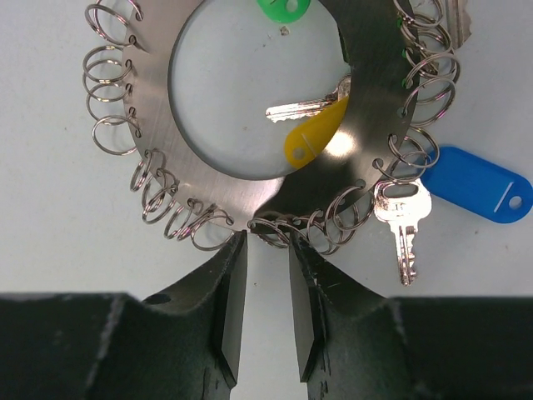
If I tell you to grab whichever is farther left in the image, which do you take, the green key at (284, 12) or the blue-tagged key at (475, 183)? the green key
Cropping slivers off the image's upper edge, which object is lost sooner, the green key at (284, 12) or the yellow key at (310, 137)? the green key
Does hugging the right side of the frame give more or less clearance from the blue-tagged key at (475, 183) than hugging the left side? less
